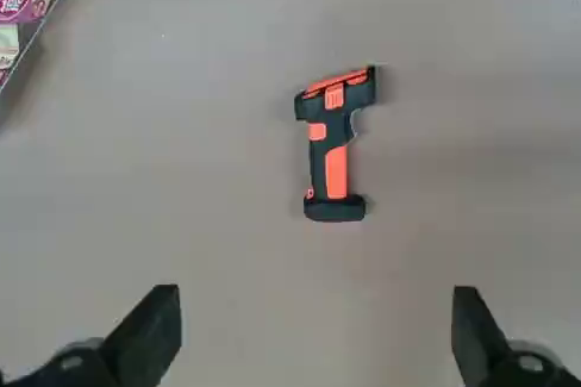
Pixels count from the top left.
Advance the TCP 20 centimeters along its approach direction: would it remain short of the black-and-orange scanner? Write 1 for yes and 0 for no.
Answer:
1
